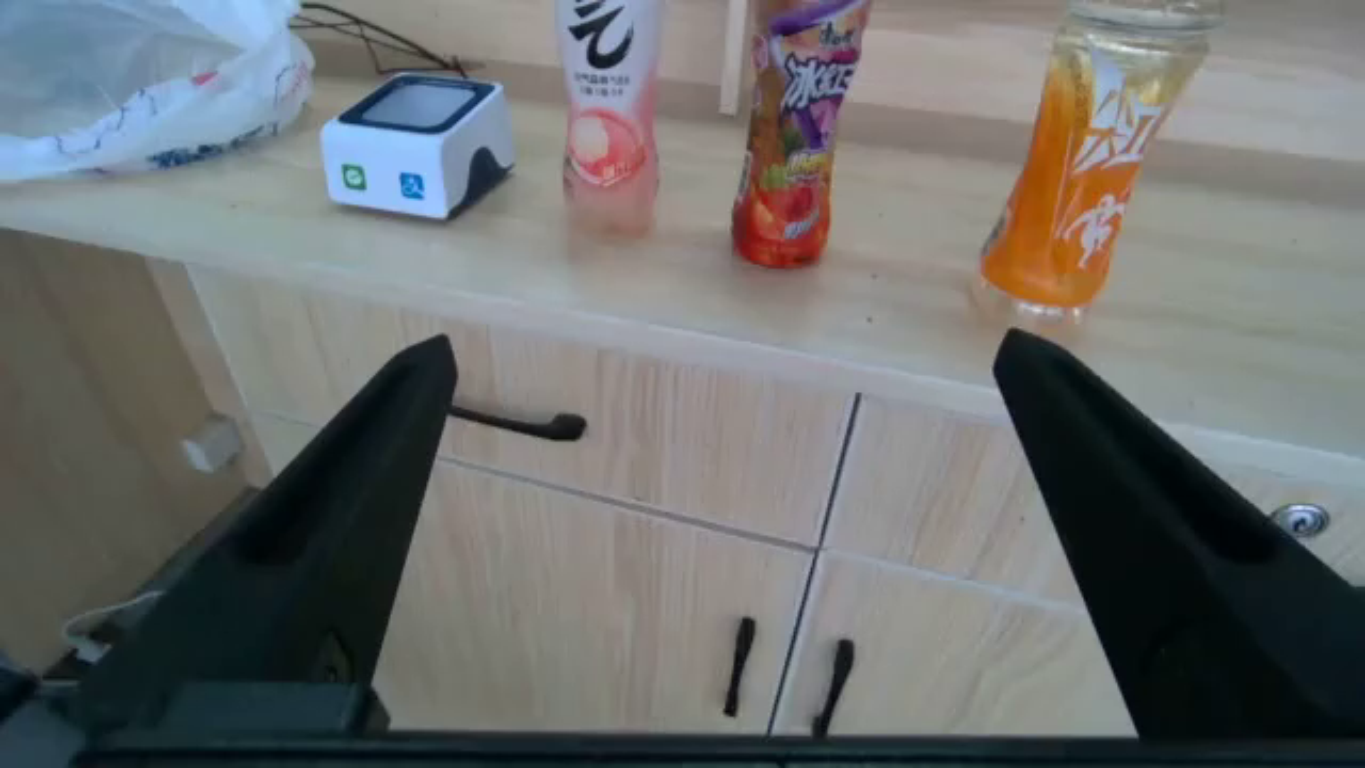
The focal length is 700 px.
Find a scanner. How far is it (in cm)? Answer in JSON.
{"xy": [416, 146], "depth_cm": 46.6}
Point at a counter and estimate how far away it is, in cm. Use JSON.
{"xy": [918, 299], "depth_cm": 43.8}
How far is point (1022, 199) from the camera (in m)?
0.384
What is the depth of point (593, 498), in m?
0.509
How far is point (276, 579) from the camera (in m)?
0.072
